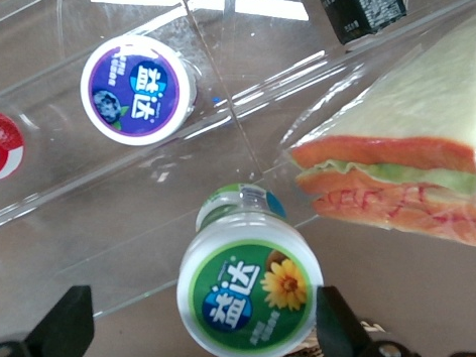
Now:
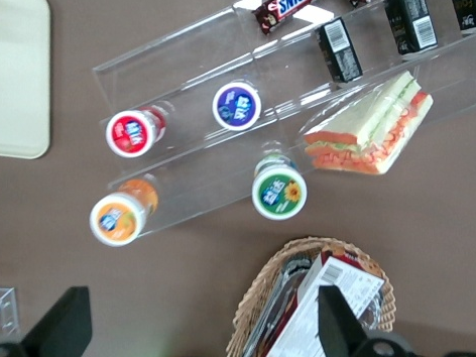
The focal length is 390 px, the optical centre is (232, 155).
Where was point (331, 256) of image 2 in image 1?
out of view
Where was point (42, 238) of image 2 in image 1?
out of view
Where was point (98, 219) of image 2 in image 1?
out of view
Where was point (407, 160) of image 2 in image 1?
hidden
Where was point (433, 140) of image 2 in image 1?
out of view
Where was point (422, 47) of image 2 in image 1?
out of view
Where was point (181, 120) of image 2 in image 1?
[77, 134]
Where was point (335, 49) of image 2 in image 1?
out of view
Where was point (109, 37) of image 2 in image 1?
out of view
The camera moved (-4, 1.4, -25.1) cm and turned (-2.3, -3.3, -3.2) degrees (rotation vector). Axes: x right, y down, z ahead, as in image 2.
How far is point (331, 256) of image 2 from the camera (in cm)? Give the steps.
In image 1: out of view, so can't triangulate
Estimated depth ≈ 51.9 cm
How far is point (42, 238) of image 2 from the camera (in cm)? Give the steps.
In image 1: out of view, so can't triangulate
Estimated depth ≈ 67.0 cm
